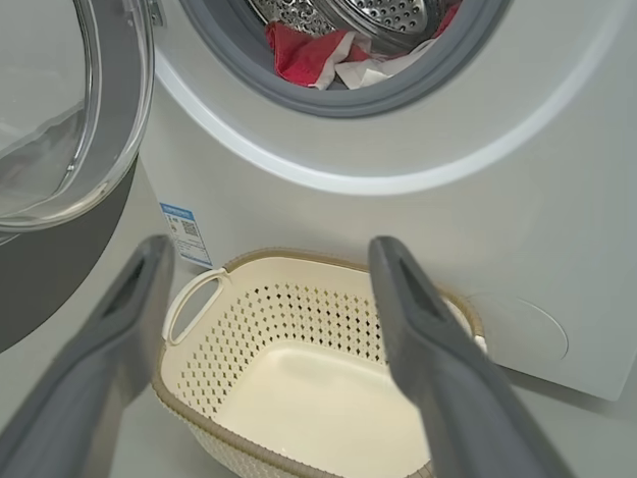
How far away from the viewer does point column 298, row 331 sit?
Roughly 58.1 cm.

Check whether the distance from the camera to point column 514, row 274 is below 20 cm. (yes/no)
no

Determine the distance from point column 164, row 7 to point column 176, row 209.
Roughly 25.1 cm in a straight line.

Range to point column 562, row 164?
Its depth is about 38.7 cm.

